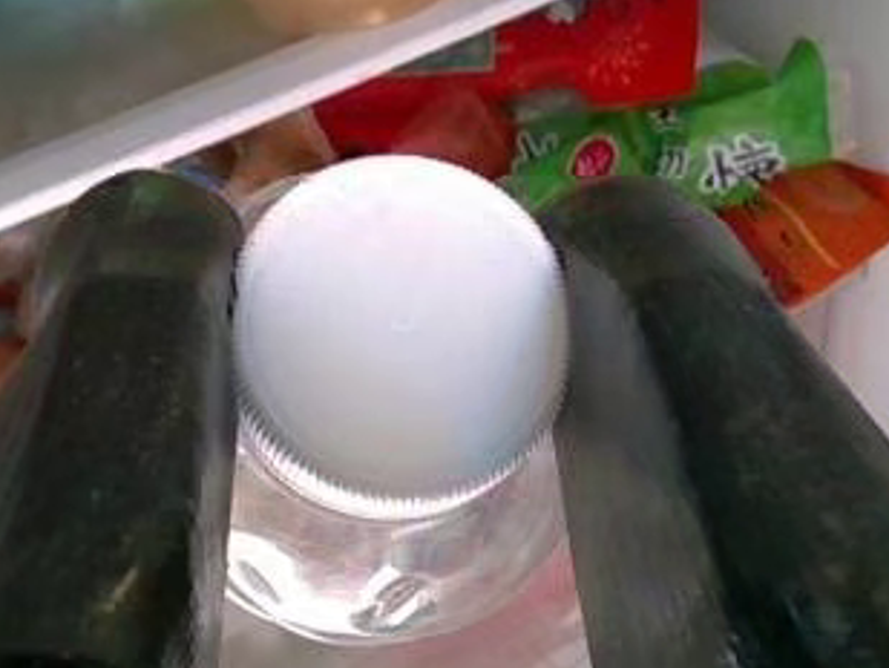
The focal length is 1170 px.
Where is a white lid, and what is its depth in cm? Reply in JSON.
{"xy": [398, 289], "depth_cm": 9.0}
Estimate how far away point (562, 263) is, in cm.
9.2
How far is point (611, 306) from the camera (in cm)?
8.1
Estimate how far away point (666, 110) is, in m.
0.551
